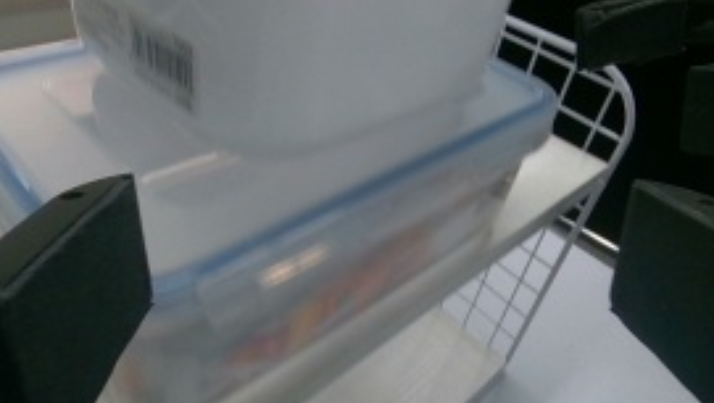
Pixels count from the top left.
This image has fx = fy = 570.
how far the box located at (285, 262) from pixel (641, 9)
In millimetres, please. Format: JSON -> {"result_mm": 170}
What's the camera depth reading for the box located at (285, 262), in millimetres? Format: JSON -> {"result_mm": 142}
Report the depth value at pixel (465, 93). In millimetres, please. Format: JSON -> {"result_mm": 214}
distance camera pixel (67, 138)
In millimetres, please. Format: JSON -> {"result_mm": 167}
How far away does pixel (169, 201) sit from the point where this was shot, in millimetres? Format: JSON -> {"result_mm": 140}
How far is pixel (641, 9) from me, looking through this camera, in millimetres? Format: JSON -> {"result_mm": 218}
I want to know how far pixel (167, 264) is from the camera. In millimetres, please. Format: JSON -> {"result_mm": 123}
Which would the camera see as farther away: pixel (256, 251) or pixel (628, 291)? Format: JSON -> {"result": "pixel (256, 251)"}
